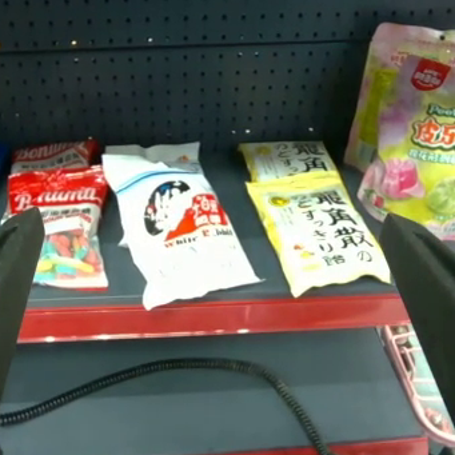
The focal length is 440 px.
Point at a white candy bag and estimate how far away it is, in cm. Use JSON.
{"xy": [190, 258], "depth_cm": 45.7}
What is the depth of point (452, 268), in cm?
10.6
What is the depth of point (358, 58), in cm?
56.2
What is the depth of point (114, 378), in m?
0.793
